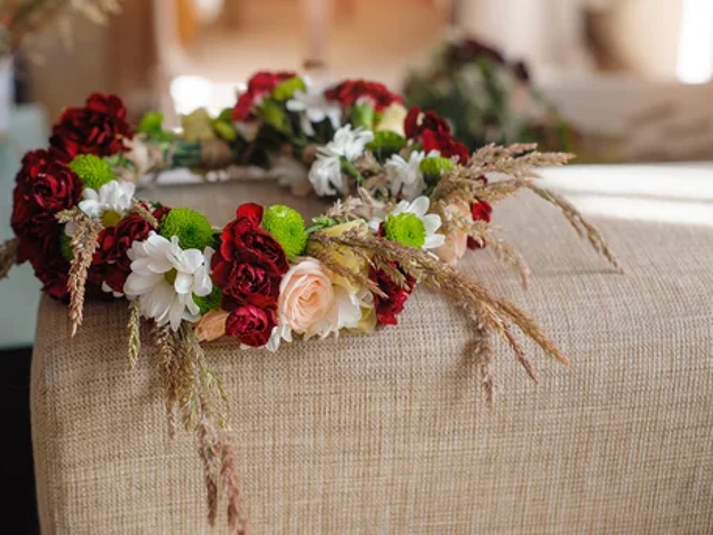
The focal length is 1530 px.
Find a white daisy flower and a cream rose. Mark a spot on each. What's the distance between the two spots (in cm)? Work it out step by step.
White daisy flower: at (167, 279), depth ≈ 75.5 cm
Cream rose: at (305, 297), depth ≈ 74.4 cm
Gap in the image plane ≈ 6.8 cm
Depth gap = 75.5 − 74.4 = 1.1 cm
Straight-line distance = √(gap in the image plane² + depth gap²) = √(6.8² + 1.1²) = 6.9 cm
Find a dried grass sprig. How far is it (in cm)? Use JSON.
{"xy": [454, 290], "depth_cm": 74.7}
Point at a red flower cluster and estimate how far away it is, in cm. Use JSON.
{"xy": [41, 216], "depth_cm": 80.7}
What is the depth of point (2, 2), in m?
1.12
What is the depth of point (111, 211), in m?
0.80
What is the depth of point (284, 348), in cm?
76.4
